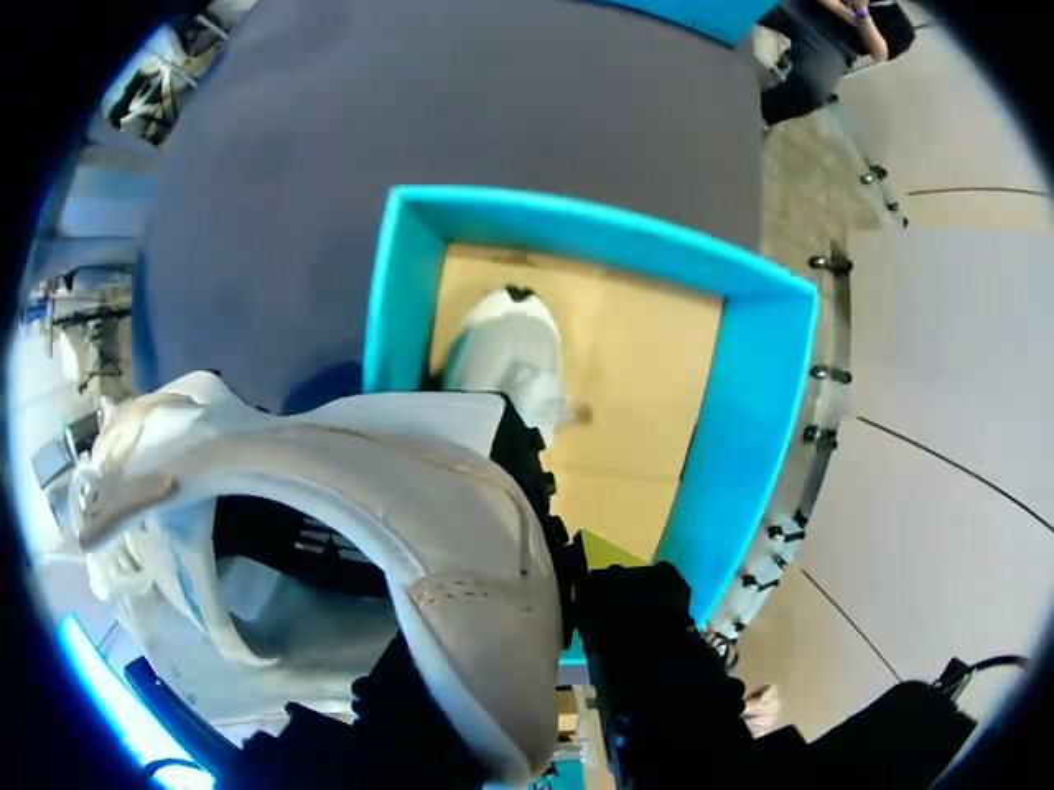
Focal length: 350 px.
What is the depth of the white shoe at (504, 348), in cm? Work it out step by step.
Actual size ≈ 8.9 cm
Edge pixels: (463, 326), (563, 380)
Size in pixels = √((563 - 463)² + (380 - 326)²) = 114 px
Distance from the camera = focal length · actual size / size in pixels = 350 · 8.9 / 114 = 27.3 cm
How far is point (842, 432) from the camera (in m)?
1.178
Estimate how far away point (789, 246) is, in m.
1.071
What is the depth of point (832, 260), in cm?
106.2
